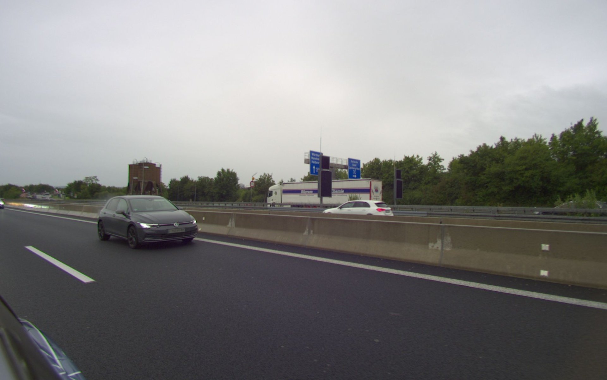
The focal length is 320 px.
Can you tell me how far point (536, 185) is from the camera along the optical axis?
42.5 meters

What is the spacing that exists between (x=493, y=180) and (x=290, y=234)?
49.0 metres

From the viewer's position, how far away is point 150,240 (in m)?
9.59

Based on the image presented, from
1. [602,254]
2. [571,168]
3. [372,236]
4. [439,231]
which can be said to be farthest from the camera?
[571,168]

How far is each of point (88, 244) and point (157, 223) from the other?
212 cm

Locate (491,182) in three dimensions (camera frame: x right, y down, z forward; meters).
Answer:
(29.72, -0.96, 48.64)

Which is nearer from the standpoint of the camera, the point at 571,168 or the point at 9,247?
the point at 9,247

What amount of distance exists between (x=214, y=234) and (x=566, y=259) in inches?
380

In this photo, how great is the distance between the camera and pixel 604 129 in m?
42.1

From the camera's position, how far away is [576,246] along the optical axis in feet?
16.6

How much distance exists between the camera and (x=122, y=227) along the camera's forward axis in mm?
9330

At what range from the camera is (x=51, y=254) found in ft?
26.5

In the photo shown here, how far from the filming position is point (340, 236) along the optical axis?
796 centimetres

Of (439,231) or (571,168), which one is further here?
(571,168)

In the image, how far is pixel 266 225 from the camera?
31.9ft

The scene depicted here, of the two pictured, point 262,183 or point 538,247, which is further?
point 262,183

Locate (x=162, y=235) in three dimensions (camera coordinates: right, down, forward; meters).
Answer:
(-4.22, 1.39, 9.74)

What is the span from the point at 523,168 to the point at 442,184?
47.2 ft

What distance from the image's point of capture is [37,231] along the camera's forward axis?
14008mm

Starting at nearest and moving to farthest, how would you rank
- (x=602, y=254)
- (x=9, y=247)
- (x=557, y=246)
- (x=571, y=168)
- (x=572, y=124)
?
1. (x=602, y=254)
2. (x=557, y=246)
3. (x=9, y=247)
4. (x=571, y=168)
5. (x=572, y=124)

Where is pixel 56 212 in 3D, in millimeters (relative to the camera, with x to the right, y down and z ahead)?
(-20848, 2004, 27147)

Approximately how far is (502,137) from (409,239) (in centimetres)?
5522

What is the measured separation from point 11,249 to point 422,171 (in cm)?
6406
